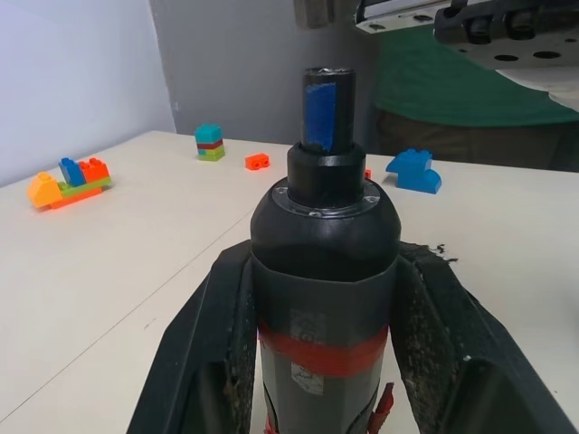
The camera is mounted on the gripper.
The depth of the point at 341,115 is 0.070 m.
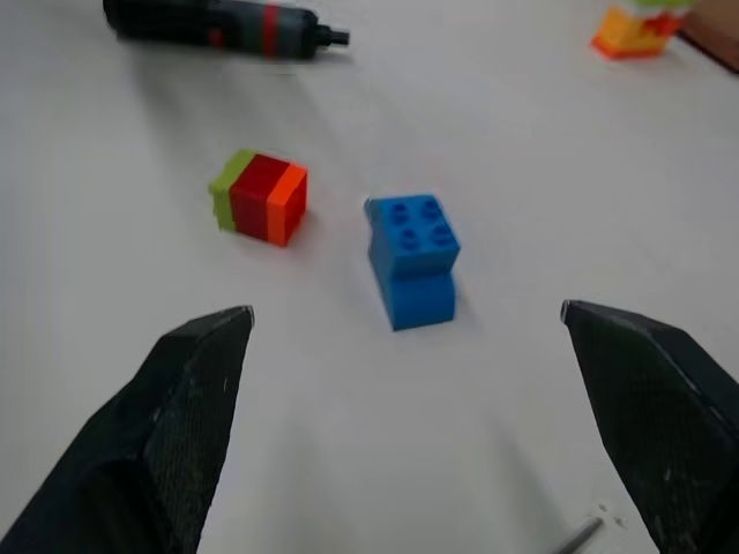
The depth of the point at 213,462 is 0.078 m.
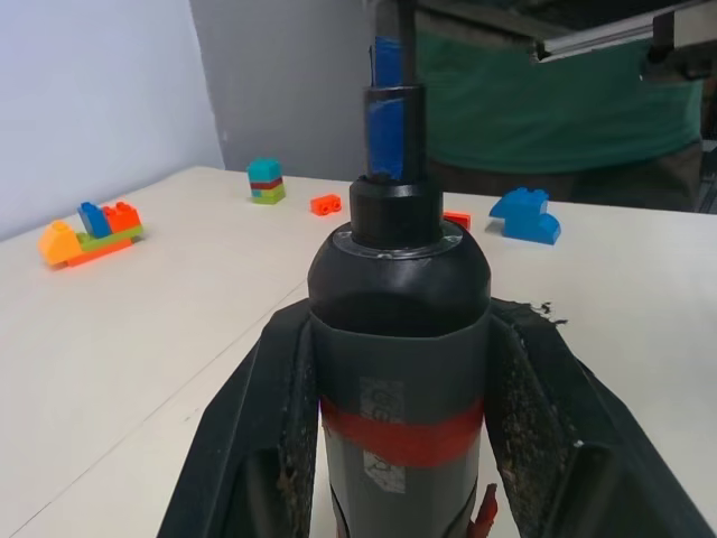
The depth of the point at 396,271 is 0.071 m.
